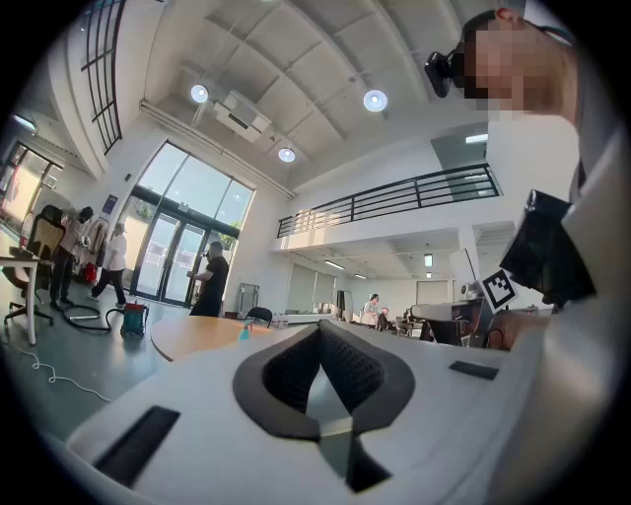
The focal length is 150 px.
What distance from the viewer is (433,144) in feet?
7.300

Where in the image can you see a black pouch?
[557, 252]

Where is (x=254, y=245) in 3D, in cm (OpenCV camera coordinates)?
(-184.2, -18.2, 430.7)

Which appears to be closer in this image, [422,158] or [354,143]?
[422,158]

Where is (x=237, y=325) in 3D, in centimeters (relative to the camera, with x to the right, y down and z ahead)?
(-65.6, 62.6, 108.1)

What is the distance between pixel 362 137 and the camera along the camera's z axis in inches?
133.70

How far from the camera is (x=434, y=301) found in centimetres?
507.8

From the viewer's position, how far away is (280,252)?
495.2 cm

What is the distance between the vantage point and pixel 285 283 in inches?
196.46

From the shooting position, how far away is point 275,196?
4.907 metres

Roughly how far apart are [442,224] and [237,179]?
205.31 inches

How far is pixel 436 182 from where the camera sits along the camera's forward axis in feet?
6.826

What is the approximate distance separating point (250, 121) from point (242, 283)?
4082 mm

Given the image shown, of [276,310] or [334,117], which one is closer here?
[334,117]

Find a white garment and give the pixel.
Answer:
[116, 253]

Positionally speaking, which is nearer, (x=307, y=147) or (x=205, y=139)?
(x=205, y=139)

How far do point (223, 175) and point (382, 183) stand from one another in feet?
14.361

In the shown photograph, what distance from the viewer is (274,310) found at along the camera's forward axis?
14.884 feet

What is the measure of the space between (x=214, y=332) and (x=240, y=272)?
3449 mm
